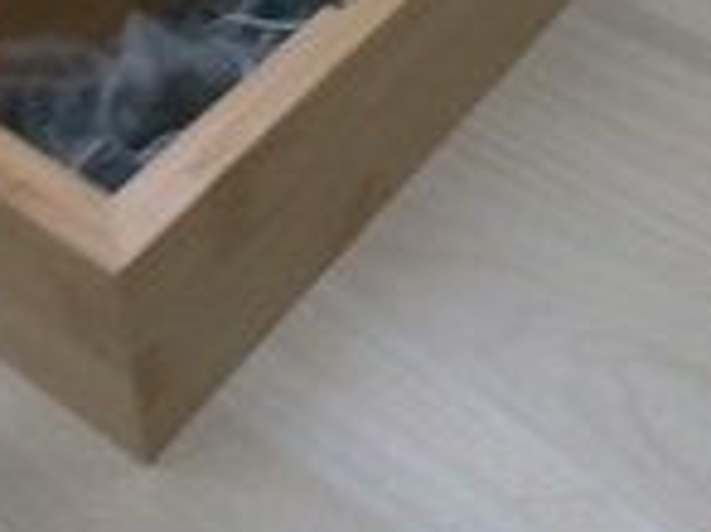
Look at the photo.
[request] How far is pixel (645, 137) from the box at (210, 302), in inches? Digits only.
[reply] 6.0
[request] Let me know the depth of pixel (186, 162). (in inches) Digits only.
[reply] 7.5
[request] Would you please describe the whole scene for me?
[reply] The corner of an open, tan wooden box sits on a pale surface with a wood-grain pattern. Inside the box are crumpled, translucent items with dark contents and some thin white strands. The picture is rather blurry, and only part of the box is in view.
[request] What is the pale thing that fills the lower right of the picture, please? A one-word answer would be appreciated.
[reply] Surface
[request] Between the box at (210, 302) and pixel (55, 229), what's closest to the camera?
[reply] pixel (55, 229)
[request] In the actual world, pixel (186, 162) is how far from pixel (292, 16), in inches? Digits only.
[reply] 3.2
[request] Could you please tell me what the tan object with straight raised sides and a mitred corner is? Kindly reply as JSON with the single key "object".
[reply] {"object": "wooden box"}
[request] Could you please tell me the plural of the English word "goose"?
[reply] It's "geese".
